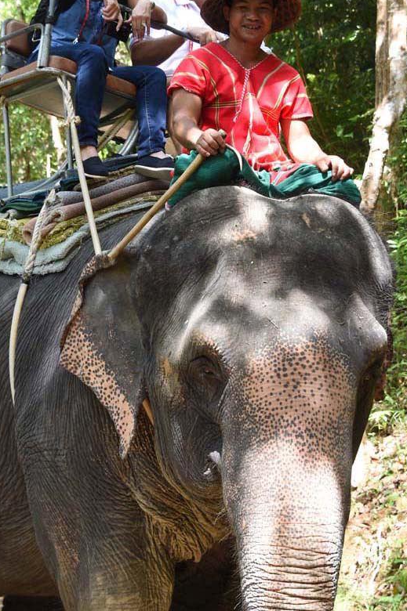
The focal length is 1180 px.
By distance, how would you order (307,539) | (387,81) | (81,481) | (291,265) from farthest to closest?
1. (387,81)
2. (81,481)
3. (291,265)
4. (307,539)

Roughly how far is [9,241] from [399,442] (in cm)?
359

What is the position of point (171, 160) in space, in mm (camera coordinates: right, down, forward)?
(-113, -514, 4163)

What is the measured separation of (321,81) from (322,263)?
9.29 metres

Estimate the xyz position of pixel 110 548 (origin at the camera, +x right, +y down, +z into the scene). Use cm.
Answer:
(-26, 68, 335)

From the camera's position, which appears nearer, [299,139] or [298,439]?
[298,439]

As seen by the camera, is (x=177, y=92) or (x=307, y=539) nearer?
(x=307, y=539)

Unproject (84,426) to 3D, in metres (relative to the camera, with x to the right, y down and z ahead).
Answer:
(-0.34, 0.35, 3.40)

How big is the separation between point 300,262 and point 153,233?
472 mm

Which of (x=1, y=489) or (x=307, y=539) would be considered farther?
(x=1, y=489)

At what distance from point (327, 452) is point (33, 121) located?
1934 cm

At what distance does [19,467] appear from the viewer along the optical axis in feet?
12.8

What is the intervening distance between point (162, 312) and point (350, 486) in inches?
28.4

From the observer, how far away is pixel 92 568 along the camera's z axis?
3347 mm

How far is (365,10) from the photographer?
479 inches

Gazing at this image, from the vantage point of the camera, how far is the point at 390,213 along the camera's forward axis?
26.5 ft

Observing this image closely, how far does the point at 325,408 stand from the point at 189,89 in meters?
1.36

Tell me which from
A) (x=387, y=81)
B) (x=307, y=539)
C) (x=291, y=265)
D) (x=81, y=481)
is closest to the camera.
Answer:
(x=307, y=539)

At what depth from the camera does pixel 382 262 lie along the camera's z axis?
3146 millimetres

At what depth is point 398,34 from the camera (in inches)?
284

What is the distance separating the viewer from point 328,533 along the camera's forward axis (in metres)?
2.46

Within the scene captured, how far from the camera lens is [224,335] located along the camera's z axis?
2757 mm

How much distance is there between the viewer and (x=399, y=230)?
818 centimetres
